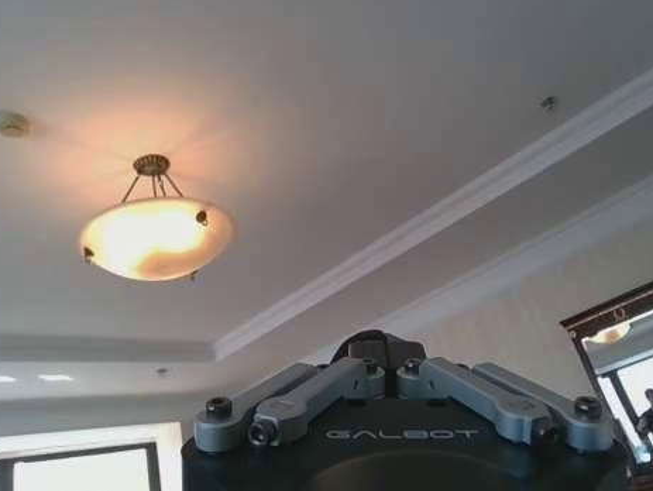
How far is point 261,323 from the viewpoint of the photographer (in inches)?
164.57

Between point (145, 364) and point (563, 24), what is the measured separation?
11.473ft

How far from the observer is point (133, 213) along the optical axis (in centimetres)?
189.5

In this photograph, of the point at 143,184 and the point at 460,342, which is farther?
the point at 460,342

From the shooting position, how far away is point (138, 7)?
1623 mm

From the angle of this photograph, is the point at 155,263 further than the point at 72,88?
Yes

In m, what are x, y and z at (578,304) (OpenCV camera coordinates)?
(1.673, 0.388, 3.587)

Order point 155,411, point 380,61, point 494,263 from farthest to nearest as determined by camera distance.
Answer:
point 155,411 > point 494,263 > point 380,61

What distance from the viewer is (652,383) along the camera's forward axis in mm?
3191

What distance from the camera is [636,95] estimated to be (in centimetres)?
258.6

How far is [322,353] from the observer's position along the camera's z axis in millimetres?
4907

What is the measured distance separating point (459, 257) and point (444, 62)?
186.8 centimetres

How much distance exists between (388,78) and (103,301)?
2.181 m

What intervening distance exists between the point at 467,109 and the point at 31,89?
1.721 metres

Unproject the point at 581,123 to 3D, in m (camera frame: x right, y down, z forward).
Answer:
(1.310, -0.627, 2.740)

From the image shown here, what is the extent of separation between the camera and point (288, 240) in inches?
125.99

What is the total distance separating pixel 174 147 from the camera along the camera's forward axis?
2.220 metres

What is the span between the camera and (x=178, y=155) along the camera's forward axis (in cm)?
227.3

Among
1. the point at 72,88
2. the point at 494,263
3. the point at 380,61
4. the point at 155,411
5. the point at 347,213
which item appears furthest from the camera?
the point at 155,411

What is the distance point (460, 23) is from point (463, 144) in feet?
2.739

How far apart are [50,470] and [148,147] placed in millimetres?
4137

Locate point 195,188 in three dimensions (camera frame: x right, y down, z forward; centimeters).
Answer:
(-58.6, -25.9, 250.5)

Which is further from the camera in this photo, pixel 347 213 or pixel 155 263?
pixel 347 213
